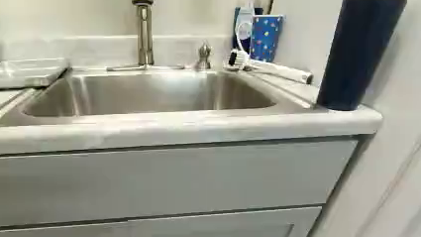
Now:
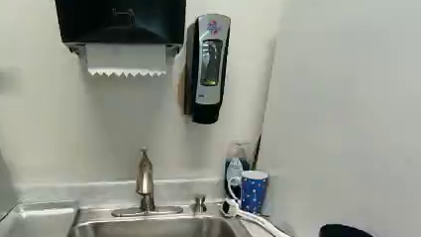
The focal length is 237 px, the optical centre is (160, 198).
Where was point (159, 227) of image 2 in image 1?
[160, 82]
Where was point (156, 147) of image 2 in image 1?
out of view
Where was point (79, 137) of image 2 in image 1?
out of view
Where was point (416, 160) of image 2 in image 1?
out of view
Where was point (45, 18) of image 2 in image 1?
out of view
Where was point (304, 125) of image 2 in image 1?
out of view
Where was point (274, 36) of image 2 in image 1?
out of view
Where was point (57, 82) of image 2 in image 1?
out of view
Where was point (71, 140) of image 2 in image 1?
out of view
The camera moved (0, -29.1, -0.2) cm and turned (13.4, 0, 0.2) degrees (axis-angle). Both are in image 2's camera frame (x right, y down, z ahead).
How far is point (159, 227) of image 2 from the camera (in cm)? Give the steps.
Same point in image 1: (160, 82)
Lens distortion: small
Corrected for the turn = (160, 82) rotated by (-13.4, 0, -0.2) degrees = (160, 145)
Shift in y = 145 - 227 = -82 px
Pixels from centre = 145 - 198 = -53 px
Depth = (focal length * move down - pixels from centre * move ahead) / shift = (237 * (-29.1) - (-53) * (-0.2)) / (-82) = (-6896.7 - 10.6) / (-82) = -6907.3 / (-82) = 84.2 cm
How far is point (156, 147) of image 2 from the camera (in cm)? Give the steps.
Same point in image 1: out of view, so can't triangulate
Depth ≈ 89.2 cm
